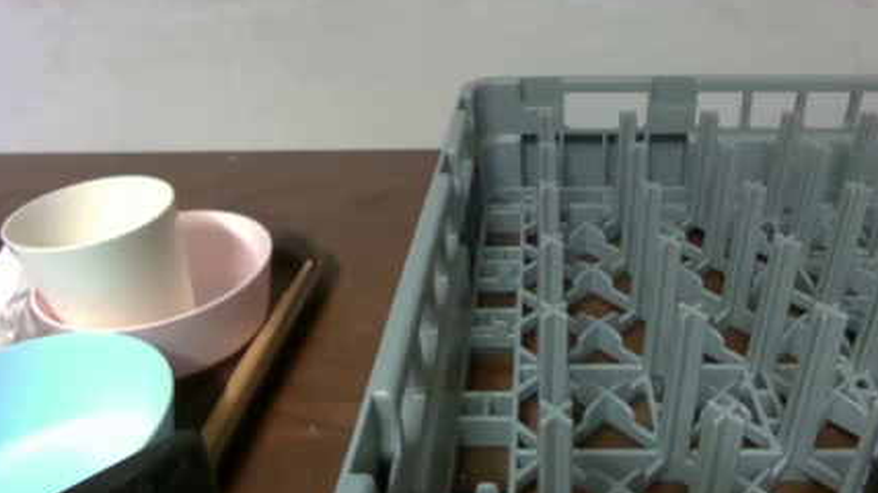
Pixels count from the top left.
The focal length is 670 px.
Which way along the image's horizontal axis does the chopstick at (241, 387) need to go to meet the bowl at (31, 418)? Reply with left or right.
Left.

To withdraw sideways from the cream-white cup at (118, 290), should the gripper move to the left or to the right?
Right.

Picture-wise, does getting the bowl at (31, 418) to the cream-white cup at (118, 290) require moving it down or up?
Up.

